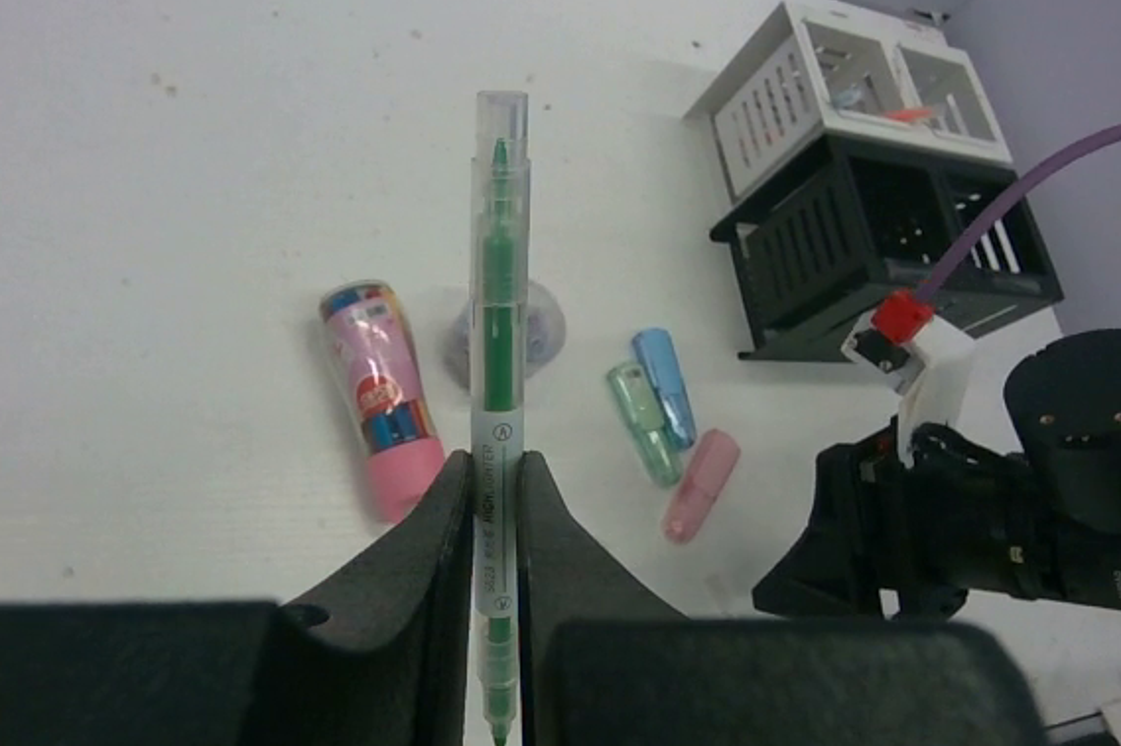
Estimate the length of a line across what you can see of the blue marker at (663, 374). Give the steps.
Physical size ≈ 8.3 cm
Edges: (646, 329), (690, 445)
Size in pixels = √((690 - 646)² + (445 - 329)²) = 124 px
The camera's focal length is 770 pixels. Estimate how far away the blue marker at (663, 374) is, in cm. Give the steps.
Distance from the camera = focal length × physical size / size in pixels = 770 × 8.3 / 124 = 51.5 cm
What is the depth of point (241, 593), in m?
0.381
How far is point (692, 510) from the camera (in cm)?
49.1
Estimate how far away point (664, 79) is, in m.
0.645
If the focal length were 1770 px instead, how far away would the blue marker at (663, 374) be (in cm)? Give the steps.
Distance from the camera = focal length × physical size / size in pixels = 1770 × 8.3 / 124 = 118.5 cm
